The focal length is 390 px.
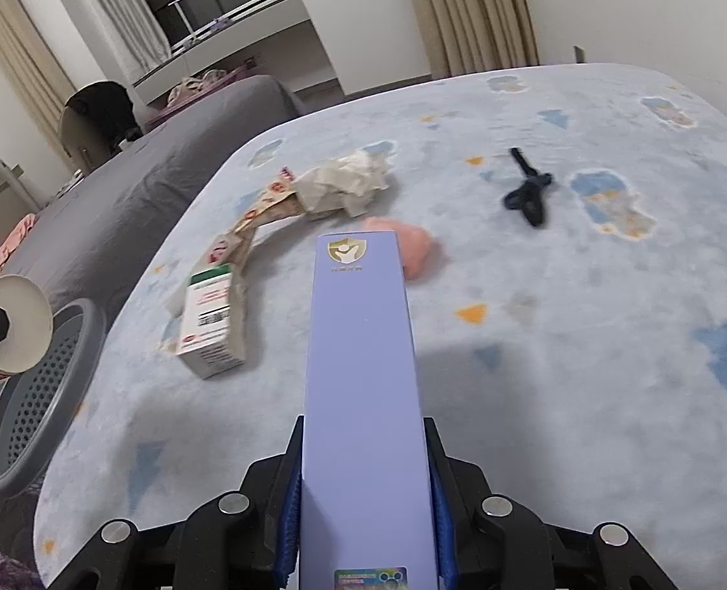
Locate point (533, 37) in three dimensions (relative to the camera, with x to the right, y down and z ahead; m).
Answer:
(0.793, -1.262, 1.445)

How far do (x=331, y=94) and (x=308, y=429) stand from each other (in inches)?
102.86

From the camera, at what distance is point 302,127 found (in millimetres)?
554

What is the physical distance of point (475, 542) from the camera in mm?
66

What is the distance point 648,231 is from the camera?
0.671 ft

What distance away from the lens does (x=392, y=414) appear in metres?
0.099

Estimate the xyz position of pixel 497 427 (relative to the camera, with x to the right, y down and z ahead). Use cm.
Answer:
(6.0, 5.8, 16.1)

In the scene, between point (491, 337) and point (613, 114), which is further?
point (613, 114)

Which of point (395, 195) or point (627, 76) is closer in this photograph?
point (395, 195)

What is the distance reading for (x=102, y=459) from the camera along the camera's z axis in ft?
0.751

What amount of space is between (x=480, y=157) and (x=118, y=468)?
383 mm

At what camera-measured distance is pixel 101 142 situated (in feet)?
5.876

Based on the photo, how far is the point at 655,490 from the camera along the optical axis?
0.368ft

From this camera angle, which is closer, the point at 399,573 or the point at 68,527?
the point at 399,573

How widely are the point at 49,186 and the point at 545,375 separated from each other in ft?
10.921

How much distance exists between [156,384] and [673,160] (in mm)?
463

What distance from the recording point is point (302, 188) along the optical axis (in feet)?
0.982

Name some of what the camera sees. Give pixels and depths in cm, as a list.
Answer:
- long lavender box (364,391): 10.4 cm
- blue blanket (585,354): 16.8 cm
